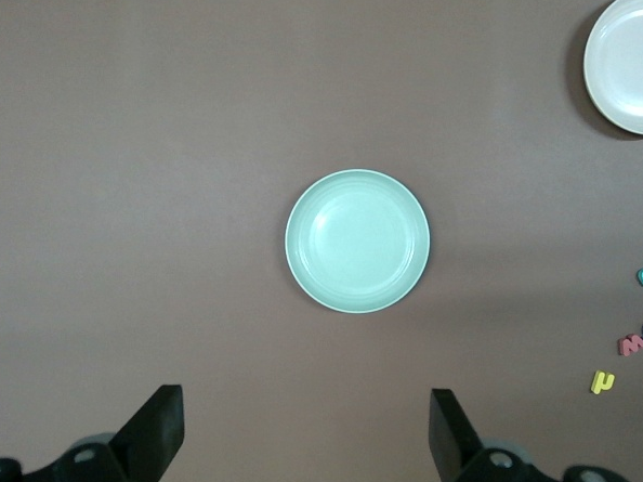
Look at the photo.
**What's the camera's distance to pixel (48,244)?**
62.0 centimetres

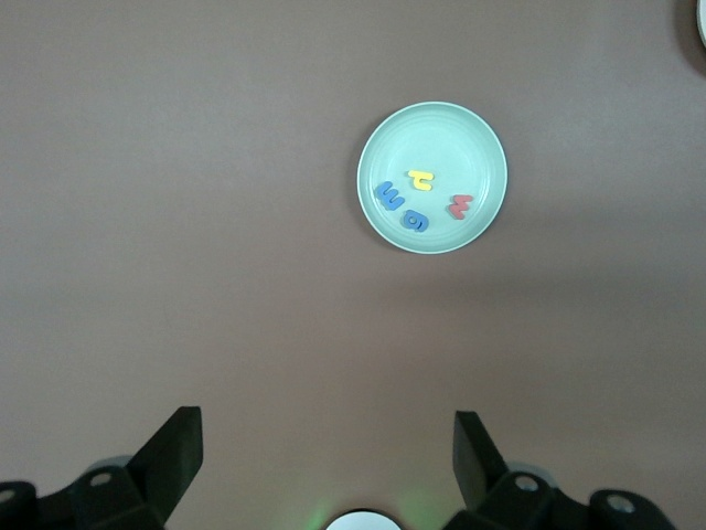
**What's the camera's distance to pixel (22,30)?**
55.4 centimetres

